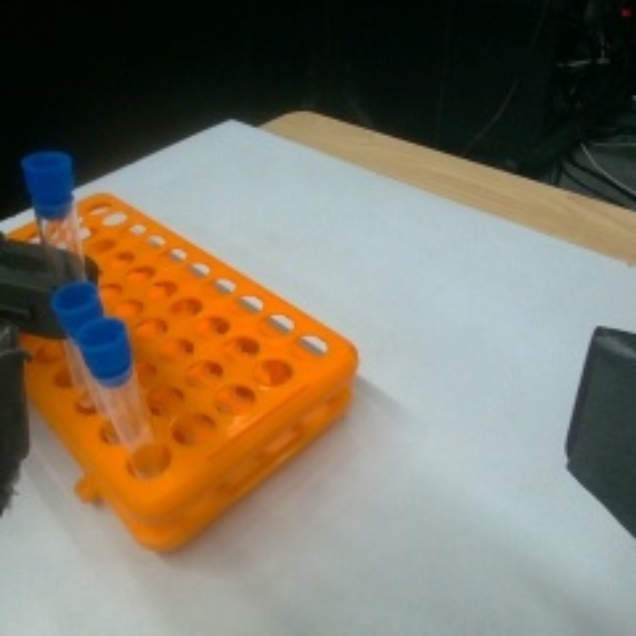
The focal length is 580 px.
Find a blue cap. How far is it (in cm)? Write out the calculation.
Pixel: (49, 165)
Endpoints: (47, 152), (47, 215)
Span in the image = 215 - 152 = 63 px
True span ≈ 2.1 cm
Depth = focal length · true span / span in the image = 580 · 2.1 / 63 = 19.3 cm
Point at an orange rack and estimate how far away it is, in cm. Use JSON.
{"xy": [245, 364], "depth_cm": 26.4}
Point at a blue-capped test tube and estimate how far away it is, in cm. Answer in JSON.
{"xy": [104, 337], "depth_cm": 18.7}
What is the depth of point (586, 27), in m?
1.581
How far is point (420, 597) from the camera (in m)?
0.223
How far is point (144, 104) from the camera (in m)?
1.272
